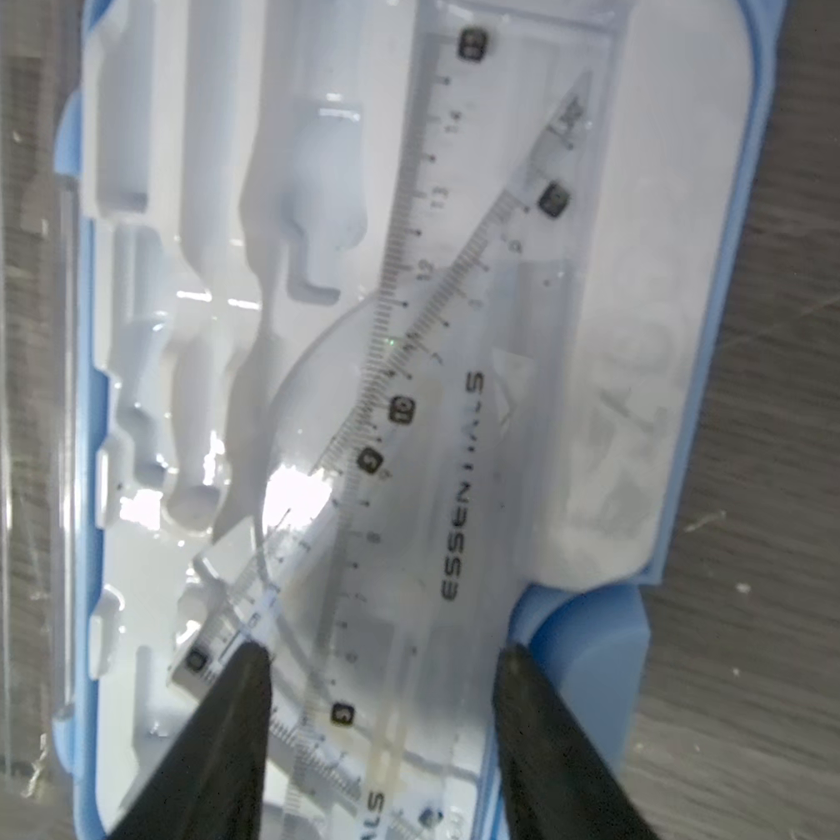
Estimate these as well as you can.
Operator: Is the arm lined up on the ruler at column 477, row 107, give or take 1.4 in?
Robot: nope
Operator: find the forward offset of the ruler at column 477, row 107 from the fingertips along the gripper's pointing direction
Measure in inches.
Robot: 0.9 in
